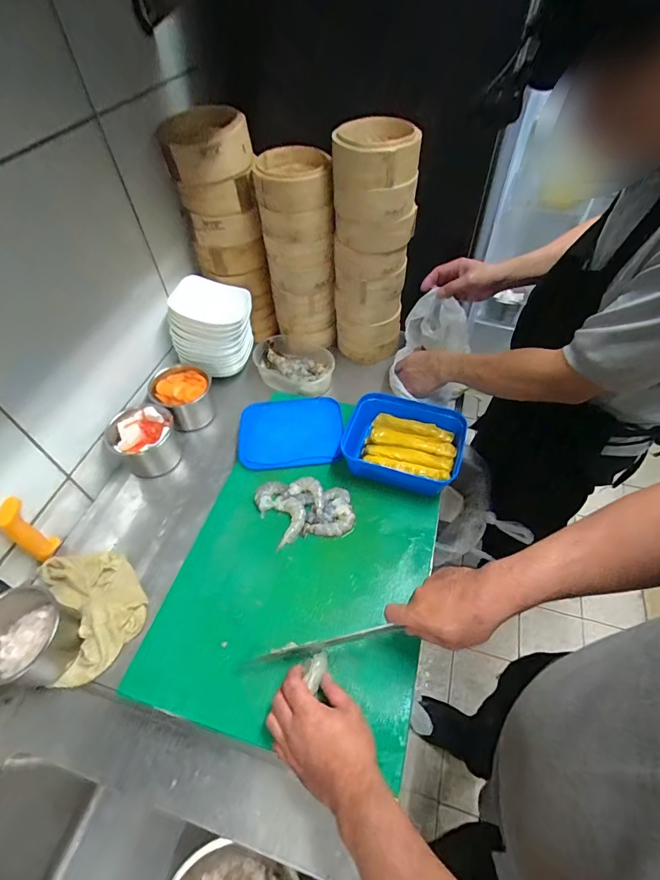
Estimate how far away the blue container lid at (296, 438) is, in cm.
81.9
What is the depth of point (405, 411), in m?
0.718
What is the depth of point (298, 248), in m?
0.808
